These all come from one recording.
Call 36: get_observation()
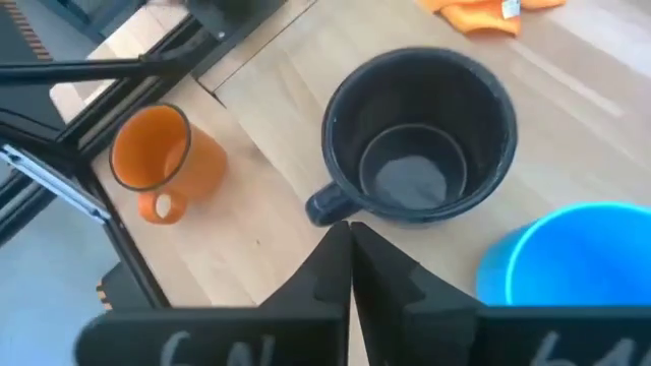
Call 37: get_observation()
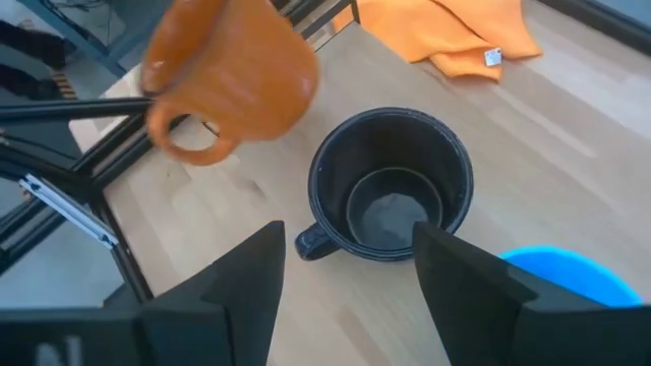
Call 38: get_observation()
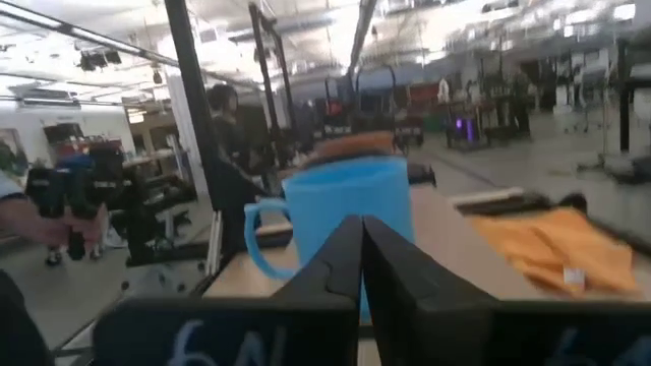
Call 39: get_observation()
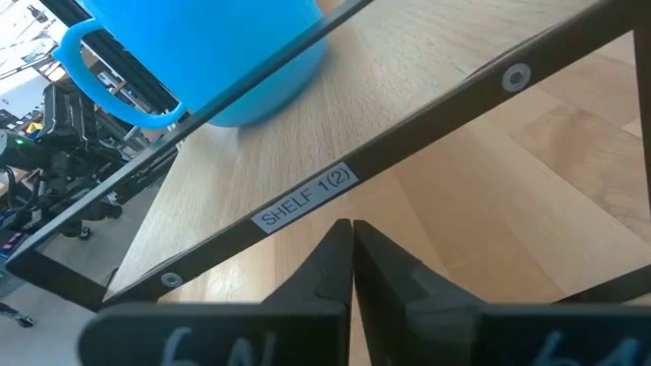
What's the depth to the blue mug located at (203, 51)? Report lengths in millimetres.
~137 millimeters
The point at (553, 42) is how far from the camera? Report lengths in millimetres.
~84 millimeters
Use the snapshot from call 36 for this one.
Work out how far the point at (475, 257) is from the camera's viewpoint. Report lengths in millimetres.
~231 millimeters
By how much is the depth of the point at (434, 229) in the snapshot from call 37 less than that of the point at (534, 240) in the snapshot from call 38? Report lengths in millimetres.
444 millimeters
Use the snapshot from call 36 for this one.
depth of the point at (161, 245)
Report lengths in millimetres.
~466 millimeters
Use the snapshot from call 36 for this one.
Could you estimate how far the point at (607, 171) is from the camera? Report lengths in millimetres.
~358 millimeters
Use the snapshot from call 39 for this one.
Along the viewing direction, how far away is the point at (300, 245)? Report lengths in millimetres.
~319 millimeters
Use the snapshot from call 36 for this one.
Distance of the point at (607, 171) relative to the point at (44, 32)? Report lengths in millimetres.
~3048 millimeters
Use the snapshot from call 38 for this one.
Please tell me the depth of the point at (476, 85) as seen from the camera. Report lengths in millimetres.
~5000 millimeters
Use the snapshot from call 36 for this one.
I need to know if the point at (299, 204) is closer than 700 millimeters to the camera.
yes
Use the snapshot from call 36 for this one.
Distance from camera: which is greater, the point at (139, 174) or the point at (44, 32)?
the point at (44, 32)
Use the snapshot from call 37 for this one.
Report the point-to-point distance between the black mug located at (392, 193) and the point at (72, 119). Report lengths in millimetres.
~452 millimeters
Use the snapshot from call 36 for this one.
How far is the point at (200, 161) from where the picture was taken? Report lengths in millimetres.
~410 millimeters
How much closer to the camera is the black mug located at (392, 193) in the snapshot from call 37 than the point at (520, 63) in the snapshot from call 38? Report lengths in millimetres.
4628 millimeters
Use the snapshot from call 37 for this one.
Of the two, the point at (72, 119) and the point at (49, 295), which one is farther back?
the point at (49, 295)
